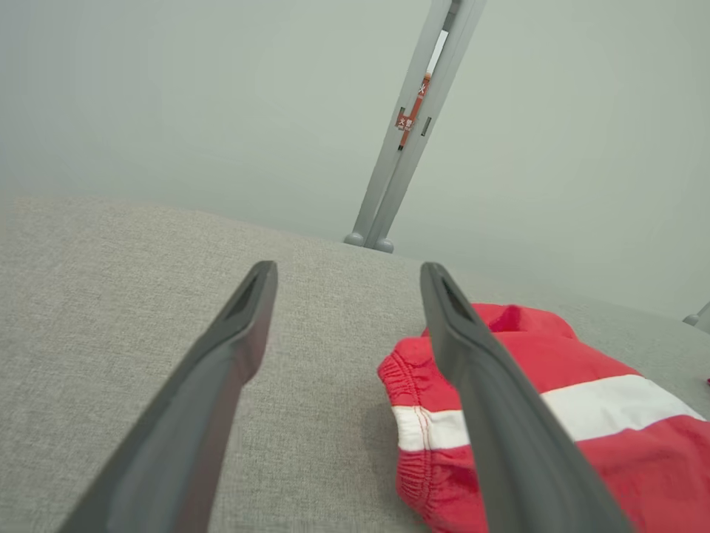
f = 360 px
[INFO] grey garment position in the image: not visible
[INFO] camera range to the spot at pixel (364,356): 28 cm
